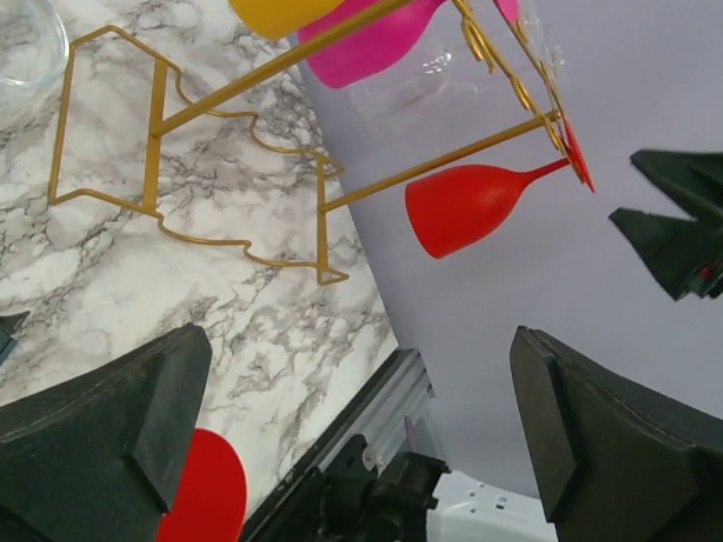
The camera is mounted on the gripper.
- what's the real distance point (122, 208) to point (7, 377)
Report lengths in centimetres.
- 16.8 centimetres
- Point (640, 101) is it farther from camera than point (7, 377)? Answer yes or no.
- yes
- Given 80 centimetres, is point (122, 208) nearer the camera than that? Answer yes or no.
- yes
